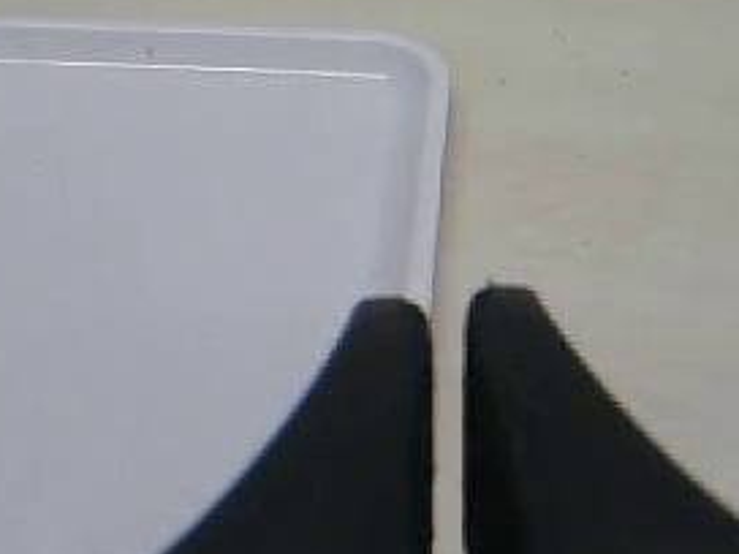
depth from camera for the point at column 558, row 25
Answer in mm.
521 mm
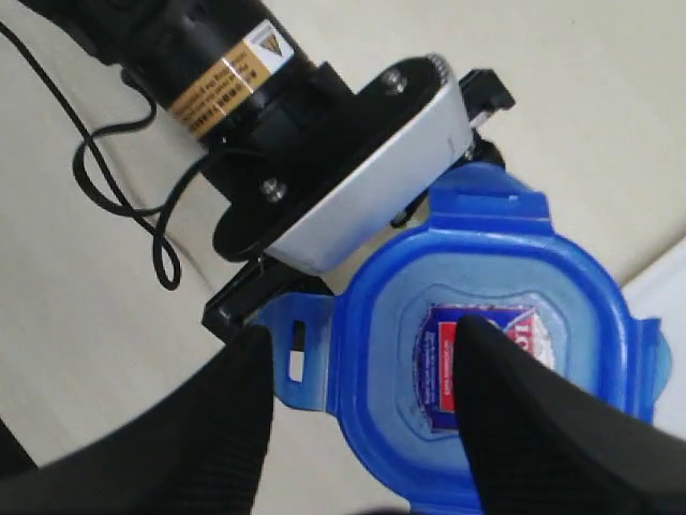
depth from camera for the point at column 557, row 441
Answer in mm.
67 mm
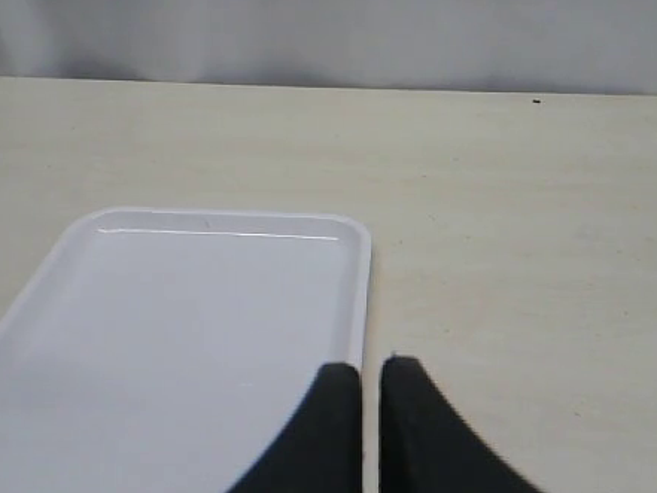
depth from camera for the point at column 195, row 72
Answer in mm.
733 mm
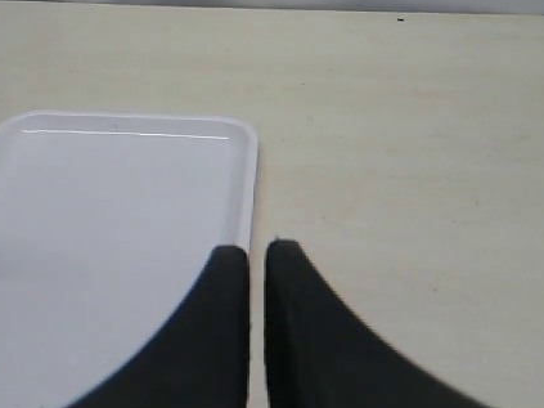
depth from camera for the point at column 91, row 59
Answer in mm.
597 mm
